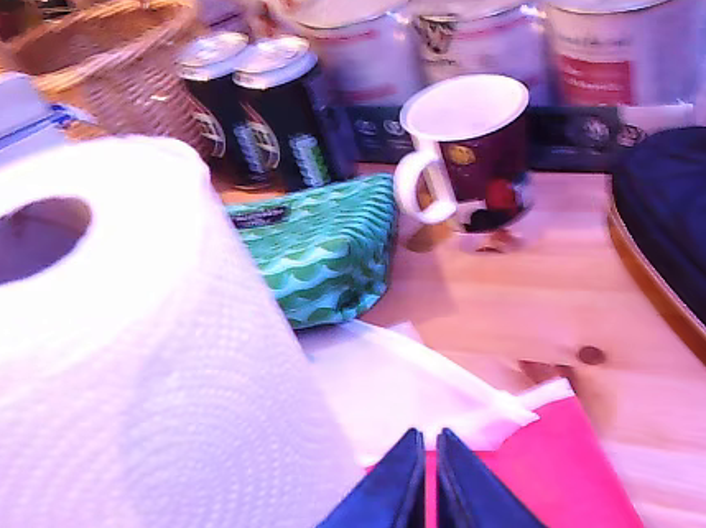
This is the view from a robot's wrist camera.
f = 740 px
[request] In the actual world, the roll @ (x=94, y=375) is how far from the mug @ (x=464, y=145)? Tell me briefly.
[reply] About 33.2 centimetres.
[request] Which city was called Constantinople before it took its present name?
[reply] Istanbul
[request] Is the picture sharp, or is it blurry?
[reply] It is rather blurry, and the brightest white areas look washed out.
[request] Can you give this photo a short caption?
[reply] Cluttered wooden table with household items
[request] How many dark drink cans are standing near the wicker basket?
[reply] There are two dark cans near the basket.
